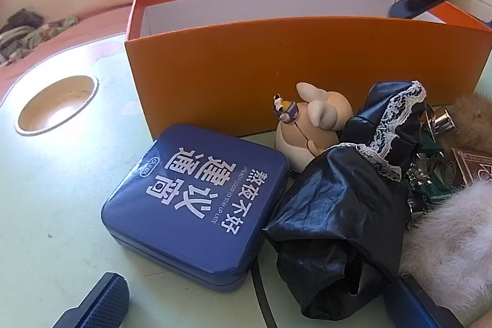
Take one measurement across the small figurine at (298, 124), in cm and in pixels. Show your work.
Real size: about 3.5 cm
Endpoints: (275, 143), (339, 93)
Apparent size = sqrt((339 - 275)^2 + (143 - 93)^2) = 81 px
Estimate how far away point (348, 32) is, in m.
0.128
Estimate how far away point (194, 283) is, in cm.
10.6
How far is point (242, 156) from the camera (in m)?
0.123
